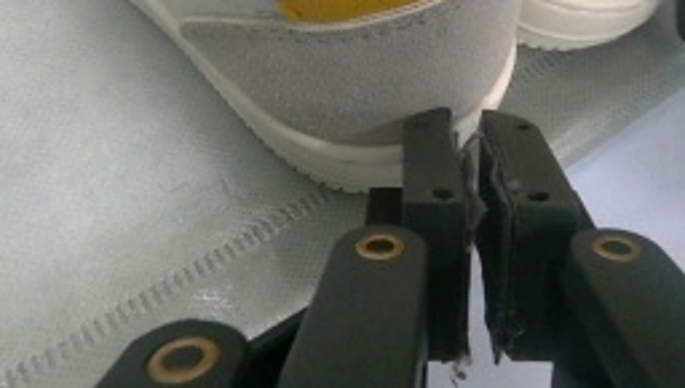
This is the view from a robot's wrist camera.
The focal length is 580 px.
what depth is the point at (365, 81) at
Roughly 10.4 centimeters.
What distance separates the point at (282, 258) from the camera?
I'd say 12.6 centimeters.
How far apart are the point at (373, 274) and the point at (365, 81) in real space, point to point?
About 4.7 centimeters, straight-line.
